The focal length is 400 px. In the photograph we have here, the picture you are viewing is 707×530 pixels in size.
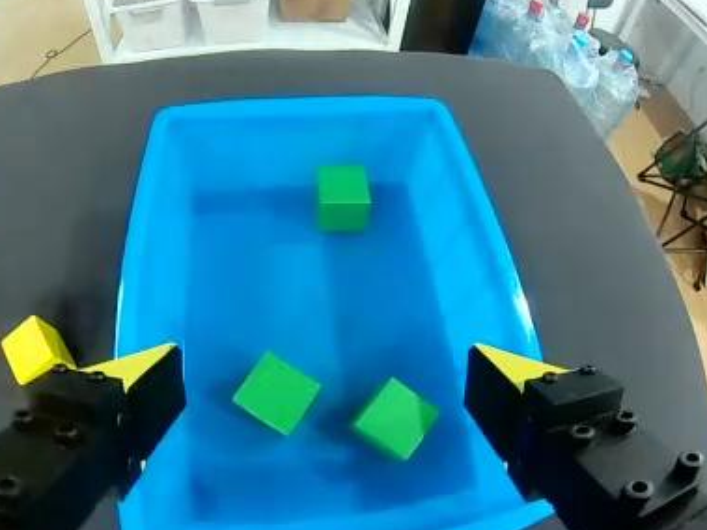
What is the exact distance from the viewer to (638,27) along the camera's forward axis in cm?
147.5

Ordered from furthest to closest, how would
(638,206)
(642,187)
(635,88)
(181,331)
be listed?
(642,187)
(635,88)
(638,206)
(181,331)

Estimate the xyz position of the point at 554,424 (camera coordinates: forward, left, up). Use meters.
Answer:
(0.069, -0.041, -0.034)

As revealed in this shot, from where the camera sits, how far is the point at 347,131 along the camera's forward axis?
0.221 m

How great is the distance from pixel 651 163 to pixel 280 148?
2.002 m

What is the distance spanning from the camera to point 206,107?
194 millimetres

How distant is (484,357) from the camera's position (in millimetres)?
103

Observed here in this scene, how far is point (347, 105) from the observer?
0.208 m

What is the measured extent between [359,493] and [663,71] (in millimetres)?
2844

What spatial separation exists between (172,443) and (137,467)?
0.098 m

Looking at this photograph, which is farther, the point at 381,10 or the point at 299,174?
the point at 381,10

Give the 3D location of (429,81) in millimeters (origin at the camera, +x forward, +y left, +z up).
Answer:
(339, -74, 172)

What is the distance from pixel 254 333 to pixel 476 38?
1.620 metres

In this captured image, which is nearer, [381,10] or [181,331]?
[181,331]

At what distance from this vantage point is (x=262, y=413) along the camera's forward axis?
0.528ft

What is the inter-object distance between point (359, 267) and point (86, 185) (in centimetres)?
21.1

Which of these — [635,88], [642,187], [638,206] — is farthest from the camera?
[642,187]

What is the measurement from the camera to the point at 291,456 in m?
0.186

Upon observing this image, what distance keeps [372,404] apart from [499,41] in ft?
5.031

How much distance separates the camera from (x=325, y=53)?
341 millimetres

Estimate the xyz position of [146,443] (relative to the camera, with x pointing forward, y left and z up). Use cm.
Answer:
(8.4, 5.2, -4.8)

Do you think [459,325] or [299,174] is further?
[299,174]

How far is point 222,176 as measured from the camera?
0.235 meters
